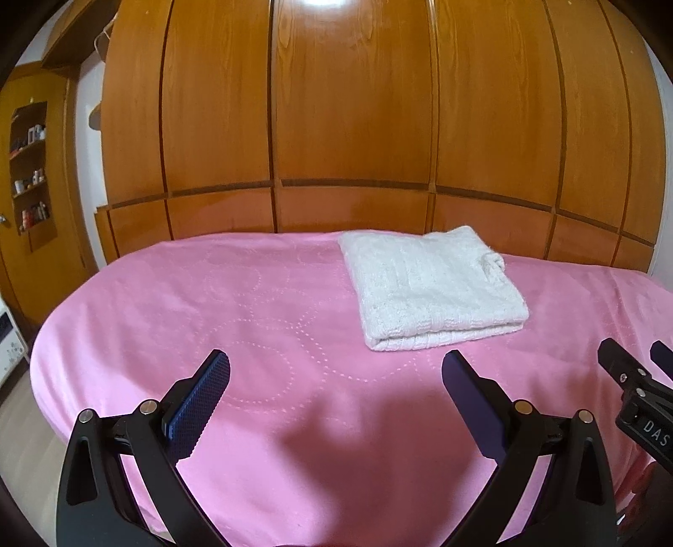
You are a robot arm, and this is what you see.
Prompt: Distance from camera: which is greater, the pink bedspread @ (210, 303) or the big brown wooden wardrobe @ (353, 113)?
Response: Looks like the big brown wooden wardrobe.

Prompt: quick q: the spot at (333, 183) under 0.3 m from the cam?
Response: no

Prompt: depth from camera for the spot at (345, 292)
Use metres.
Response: Maybe 0.390 m.

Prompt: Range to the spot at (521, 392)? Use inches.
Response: It's about 7.7 in away.

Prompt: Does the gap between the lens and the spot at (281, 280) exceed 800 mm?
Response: no

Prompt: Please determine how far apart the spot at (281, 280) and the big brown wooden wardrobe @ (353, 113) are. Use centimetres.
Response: It's about 40.4 cm.

